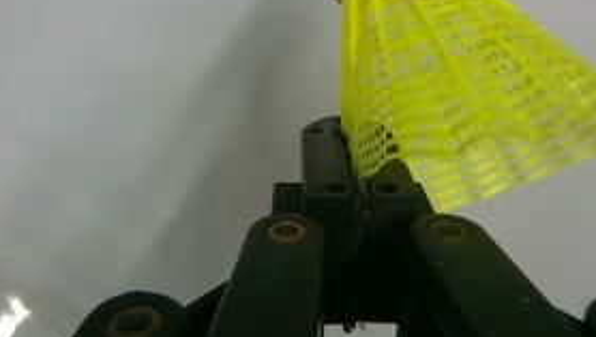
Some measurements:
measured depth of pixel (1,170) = 187 mm
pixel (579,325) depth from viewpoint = 61 mm
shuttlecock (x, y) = (455,78)
